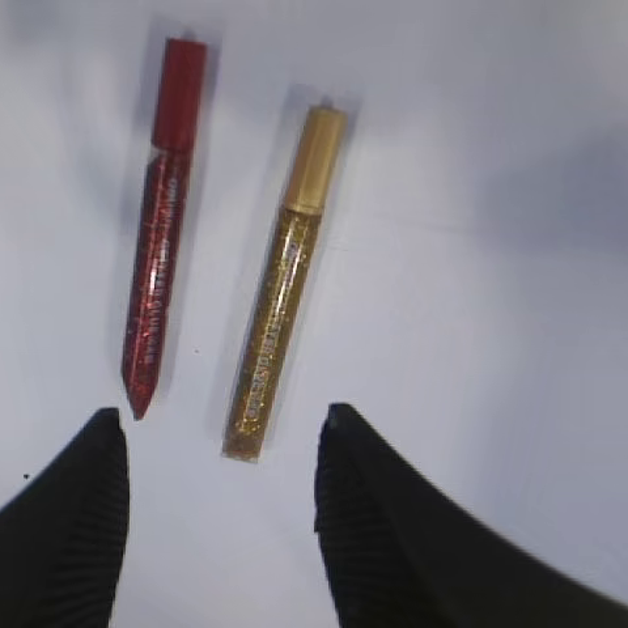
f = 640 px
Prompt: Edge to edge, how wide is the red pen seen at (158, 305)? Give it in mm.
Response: Approximately 13 mm.

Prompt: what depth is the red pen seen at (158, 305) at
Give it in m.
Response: It's 0.220 m away.

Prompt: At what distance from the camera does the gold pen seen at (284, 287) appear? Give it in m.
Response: 0.211 m from the camera.

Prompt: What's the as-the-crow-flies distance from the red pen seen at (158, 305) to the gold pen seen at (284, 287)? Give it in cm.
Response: It's about 4.4 cm.

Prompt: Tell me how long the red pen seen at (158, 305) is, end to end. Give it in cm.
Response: About 12.6 cm.

